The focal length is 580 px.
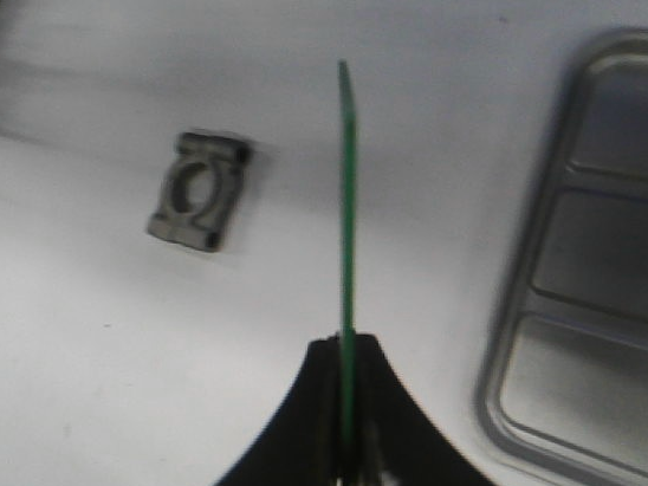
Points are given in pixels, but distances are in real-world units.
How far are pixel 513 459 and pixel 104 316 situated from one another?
20.7cm

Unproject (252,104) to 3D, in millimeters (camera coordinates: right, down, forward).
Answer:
(-34, -66, 275)

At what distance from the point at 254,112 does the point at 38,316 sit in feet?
0.556

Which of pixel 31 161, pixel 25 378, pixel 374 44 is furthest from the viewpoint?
pixel 31 161

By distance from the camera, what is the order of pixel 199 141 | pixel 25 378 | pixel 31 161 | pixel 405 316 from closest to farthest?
pixel 405 316
pixel 199 141
pixel 25 378
pixel 31 161

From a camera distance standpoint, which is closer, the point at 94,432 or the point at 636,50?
the point at 636,50

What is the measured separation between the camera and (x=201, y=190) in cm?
27.9

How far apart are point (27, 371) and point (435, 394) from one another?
23.1cm

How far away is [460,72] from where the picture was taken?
0.225 metres

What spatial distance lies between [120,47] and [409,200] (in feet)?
0.666

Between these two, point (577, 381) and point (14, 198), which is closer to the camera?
point (577, 381)

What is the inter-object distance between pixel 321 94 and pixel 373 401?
0.191 m

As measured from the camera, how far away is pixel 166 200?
279 mm

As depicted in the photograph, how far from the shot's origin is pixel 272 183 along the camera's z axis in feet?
0.860

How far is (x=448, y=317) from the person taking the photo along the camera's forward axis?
0.700ft

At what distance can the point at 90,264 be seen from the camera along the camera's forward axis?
313 mm

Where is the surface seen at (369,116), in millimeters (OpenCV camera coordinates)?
(19, -53, 242)

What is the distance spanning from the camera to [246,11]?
287 mm

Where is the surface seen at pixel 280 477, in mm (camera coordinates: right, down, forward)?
(-5, 28, 71)

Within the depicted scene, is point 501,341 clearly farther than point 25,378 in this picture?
No

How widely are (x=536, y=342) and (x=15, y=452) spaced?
27.6 cm

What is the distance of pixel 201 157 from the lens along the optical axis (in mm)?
271

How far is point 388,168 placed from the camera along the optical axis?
23.4 cm
